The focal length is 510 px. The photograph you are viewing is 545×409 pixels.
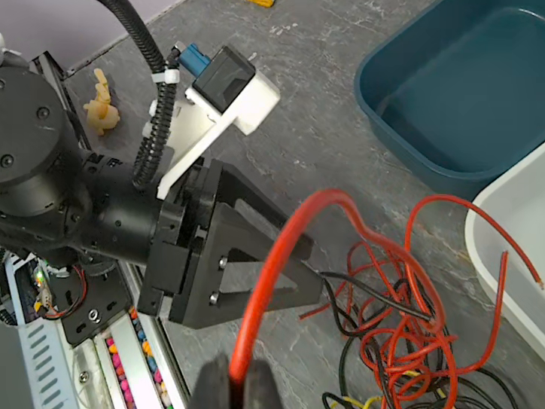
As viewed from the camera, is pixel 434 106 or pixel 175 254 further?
pixel 434 106

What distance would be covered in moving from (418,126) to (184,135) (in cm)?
30.0

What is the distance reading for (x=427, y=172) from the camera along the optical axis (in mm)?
455

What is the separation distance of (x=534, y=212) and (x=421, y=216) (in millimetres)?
90

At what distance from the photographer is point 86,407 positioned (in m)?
0.487

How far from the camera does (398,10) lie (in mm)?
598

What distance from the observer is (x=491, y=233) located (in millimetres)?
449

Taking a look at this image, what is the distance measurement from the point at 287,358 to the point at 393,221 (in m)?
0.149

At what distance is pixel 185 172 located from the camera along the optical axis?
1.024 feet

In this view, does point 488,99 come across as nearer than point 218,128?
No

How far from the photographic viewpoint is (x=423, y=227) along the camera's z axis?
1.588 feet

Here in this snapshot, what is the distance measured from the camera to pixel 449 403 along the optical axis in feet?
1.342

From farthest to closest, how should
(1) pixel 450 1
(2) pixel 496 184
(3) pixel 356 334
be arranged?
(1) pixel 450 1 > (3) pixel 356 334 > (2) pixel 496 184

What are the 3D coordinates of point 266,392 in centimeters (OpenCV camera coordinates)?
(-0.1, 2.6, 8.6)

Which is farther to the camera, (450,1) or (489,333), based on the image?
(450,1)

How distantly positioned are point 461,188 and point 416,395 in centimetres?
15.4

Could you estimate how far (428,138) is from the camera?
515 mm

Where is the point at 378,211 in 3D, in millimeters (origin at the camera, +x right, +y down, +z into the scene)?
(99, 1, 500)

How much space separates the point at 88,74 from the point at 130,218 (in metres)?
0.454

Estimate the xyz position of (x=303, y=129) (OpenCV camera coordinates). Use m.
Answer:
(0.034, -0.080, 0.558)

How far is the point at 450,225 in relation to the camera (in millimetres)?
479

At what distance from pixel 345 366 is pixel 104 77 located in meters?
0.461

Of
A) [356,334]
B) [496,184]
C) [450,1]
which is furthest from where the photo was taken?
[450,1]
